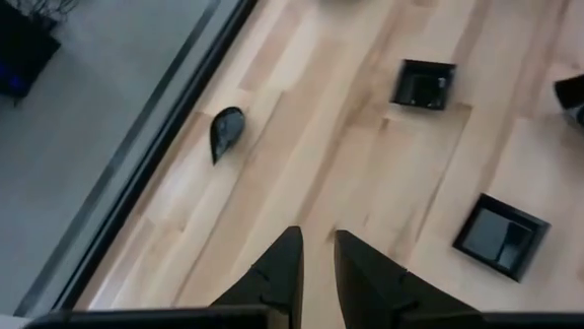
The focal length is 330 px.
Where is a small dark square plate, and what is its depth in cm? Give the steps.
Location: (501, 235)
Edges: (485, 264), (515, 209)
Apparent size = sqrt((515 - 485)^2 + (264 - 209)^2) = 63 px
Actual size: about 6.0 cm
Distance = focal length * actual size / apparent size = 330 * 6.0 / 63 = 31.4 cm
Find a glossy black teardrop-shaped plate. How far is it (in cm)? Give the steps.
Location: (228, 125)
Edges: (210, 144), (243, 112)
Apparent size = sqrt((243 - 210)^2 + (144 - 112)^2) = 46 px
Actual size: about 6.3 cm
Distance = focal length * actual size / apparent size = 330 * 6.3 / 46 = 45.2 cm
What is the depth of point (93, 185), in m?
1.716
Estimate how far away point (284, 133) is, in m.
0.429
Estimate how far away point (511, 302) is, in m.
0.294
